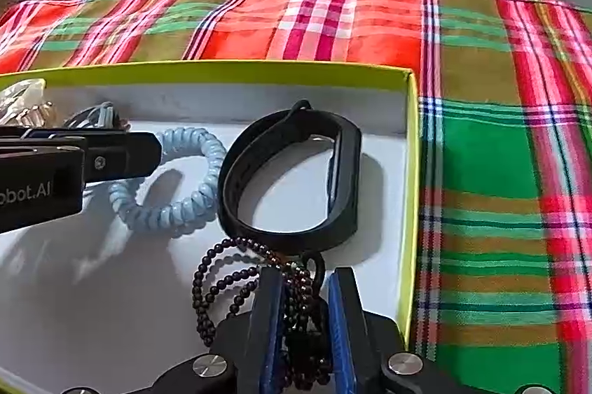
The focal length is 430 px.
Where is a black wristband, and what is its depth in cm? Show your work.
Position in the image: (276, 131)
Opposite edges: (221, 174), (358, 181)
Span in pixels = sqrt((358 - 221)^2 + (181 - 174)^2) = 137 px
Real span ≈ 5.2 cm
Depth = focal length * real span / span in pixels = 430 * 5.2 / 137 = 16.3 cm
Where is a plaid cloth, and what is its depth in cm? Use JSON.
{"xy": [583, 252], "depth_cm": 13.8}
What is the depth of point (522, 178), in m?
0.17
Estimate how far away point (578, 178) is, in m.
0.16
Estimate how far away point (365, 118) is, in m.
0.18
